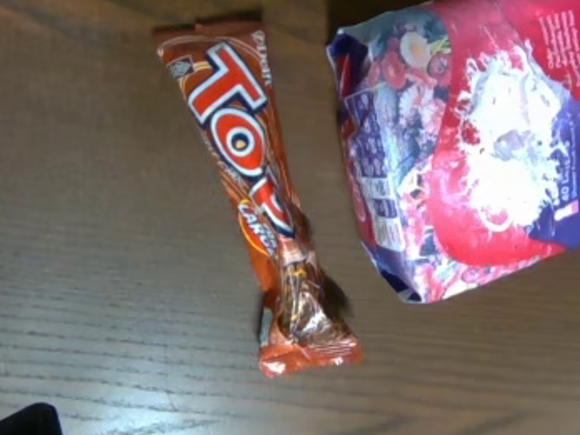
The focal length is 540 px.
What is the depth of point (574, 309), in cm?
34.8
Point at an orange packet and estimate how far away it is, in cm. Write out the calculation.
Position in the image: (212, 54)
Opposite edges: (206, 25), (308, 365)
Apparent span = sqrt((308 - 206)^2 + (365 - 25)^2) = 355 px
Physical span: about 16.9 cm
Distance = focal length * physical span / apparent span = 540 * 16.9 / 355 = 25.7 cm
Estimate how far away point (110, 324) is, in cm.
26.3
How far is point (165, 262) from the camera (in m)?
0.27
